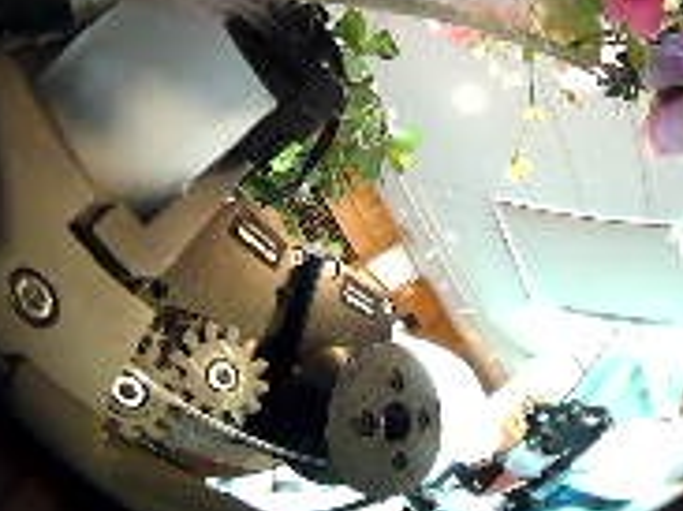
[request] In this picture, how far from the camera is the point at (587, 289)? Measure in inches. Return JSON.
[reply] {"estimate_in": 96.9}
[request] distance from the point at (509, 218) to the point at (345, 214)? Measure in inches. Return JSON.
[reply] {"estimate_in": 176.4}
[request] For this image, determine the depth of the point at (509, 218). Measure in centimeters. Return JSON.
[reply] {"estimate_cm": 281.7}
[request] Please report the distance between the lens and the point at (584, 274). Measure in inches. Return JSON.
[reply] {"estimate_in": 93.2}
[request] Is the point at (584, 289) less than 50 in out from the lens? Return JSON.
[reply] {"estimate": false}
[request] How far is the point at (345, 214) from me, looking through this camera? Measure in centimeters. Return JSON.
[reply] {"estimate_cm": 692.7}
